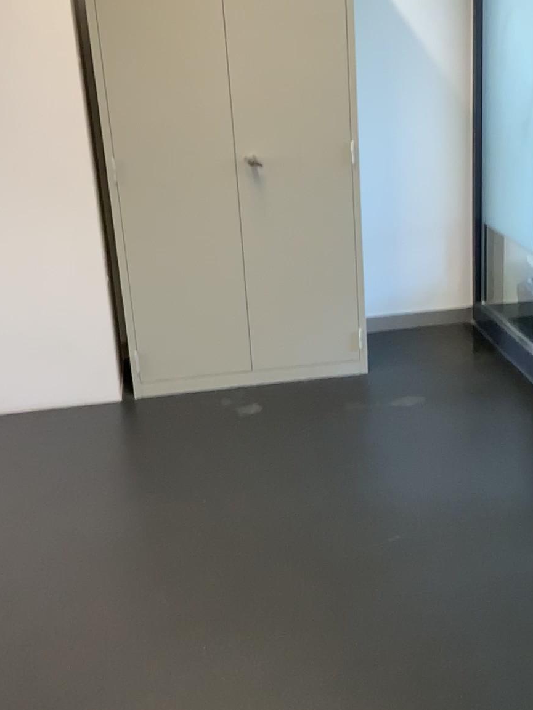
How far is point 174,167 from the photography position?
384cm

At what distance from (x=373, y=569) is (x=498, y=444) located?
2.96 feet

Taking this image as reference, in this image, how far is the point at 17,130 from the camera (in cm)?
373

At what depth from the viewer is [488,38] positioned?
4273 millimetres

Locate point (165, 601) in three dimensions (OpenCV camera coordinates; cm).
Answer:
(-27, 67, 274)

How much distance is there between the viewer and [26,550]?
120 inches

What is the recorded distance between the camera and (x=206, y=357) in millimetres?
4143

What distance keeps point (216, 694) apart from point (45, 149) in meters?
2.24

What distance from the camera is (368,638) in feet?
8.27

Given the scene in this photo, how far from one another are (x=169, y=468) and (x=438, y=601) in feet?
3.96

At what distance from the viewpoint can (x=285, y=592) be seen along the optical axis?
2.74 m

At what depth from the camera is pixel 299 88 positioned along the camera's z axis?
3790mm

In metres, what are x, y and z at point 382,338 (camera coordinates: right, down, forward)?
(0.55, -0.08, 4.68)

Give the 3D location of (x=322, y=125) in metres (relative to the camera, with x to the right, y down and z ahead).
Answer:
(0.22, -0.90, 3.84)

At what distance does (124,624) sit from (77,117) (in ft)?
6.56

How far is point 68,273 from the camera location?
13.0 feet
